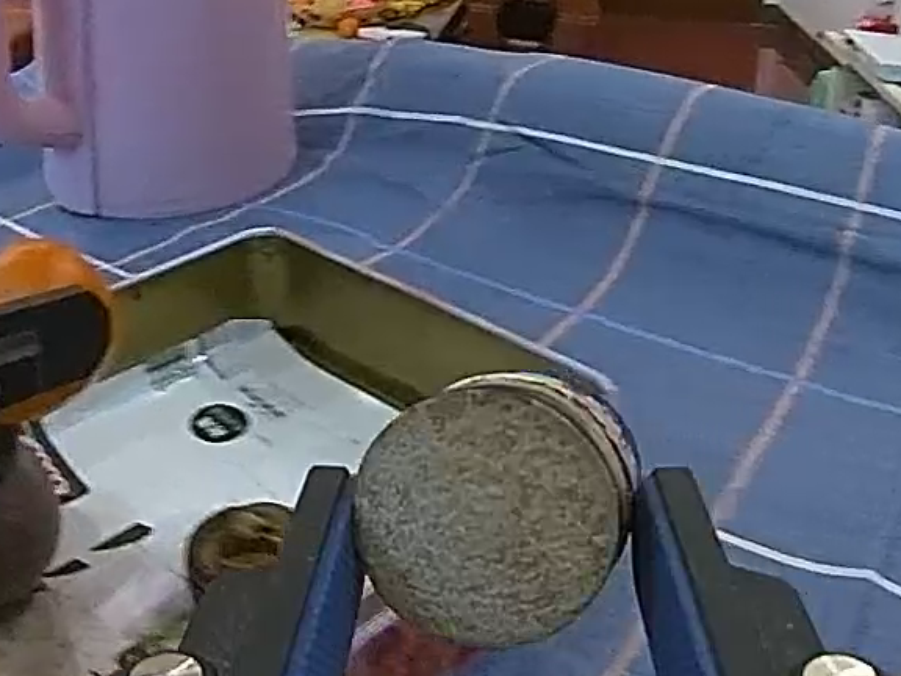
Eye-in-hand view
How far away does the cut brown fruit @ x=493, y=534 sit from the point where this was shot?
Roughly 10.9 cm.

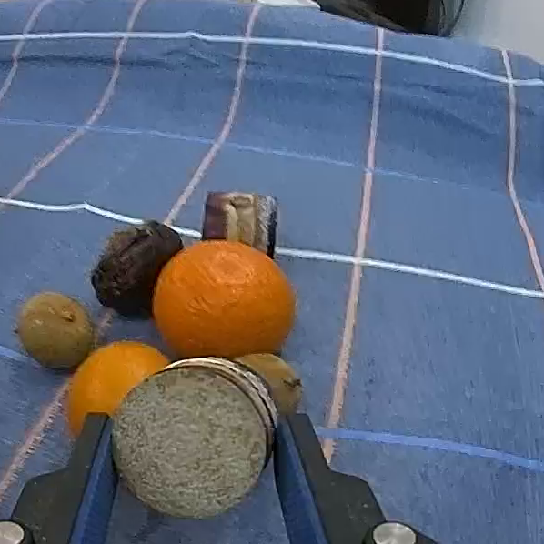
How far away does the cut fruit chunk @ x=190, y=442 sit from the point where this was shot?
Roughly 10.8 cm.

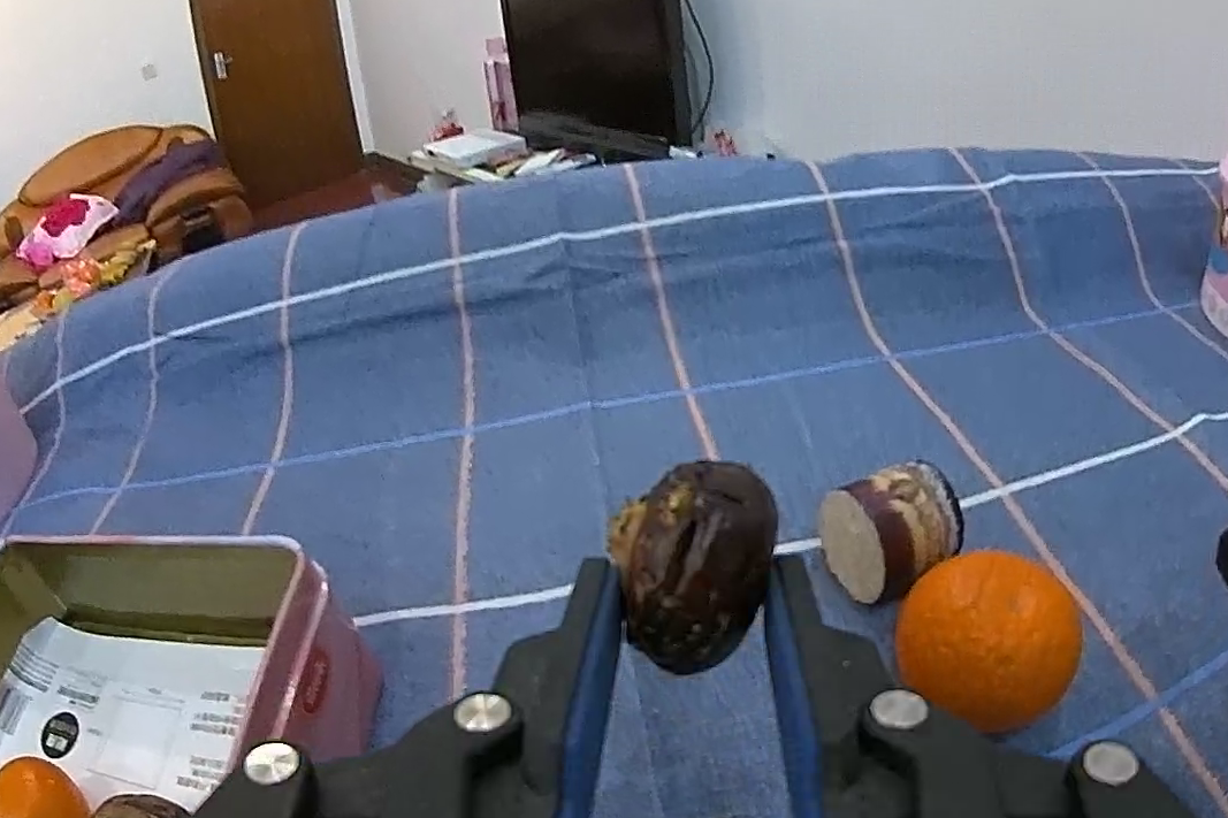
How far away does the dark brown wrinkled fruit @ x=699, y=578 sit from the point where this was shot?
Roughly 10.7 cm.

